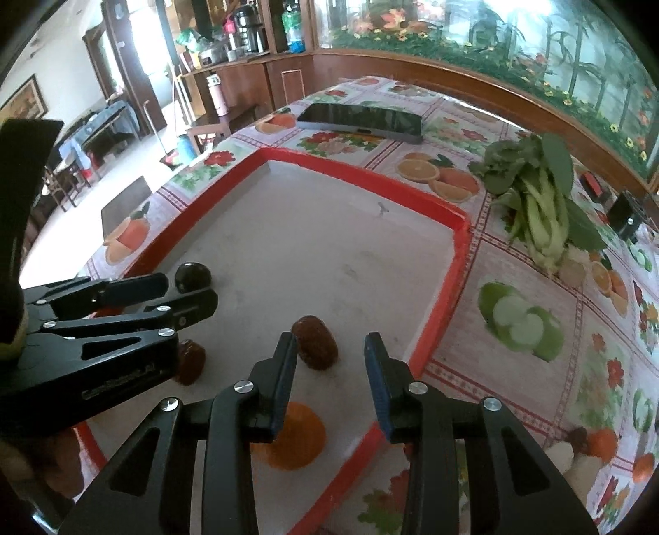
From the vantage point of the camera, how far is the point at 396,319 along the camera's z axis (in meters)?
0.151

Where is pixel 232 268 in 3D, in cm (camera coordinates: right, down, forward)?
(-7.1, -0.4, 18.0)

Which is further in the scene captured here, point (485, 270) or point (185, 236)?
point (185, 236)

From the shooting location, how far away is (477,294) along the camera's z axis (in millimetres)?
156

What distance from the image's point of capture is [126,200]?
0.738m

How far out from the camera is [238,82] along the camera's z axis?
3.417 feet

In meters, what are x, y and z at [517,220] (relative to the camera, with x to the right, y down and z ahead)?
(0.167, -0.048, 0.173)

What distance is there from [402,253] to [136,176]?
2688 millimetres

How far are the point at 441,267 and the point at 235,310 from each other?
146 millimetres

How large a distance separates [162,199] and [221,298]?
16.2 cm

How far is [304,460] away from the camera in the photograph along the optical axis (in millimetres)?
94

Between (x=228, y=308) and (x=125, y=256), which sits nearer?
(x=228, y=308)

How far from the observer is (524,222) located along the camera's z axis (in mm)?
169

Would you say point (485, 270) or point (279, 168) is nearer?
point (485, 270)

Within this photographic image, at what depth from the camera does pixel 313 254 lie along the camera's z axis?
0.595 feet

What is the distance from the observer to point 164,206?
0.740ft

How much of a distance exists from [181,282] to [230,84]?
1499 millimetres

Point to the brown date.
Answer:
(314, 341)
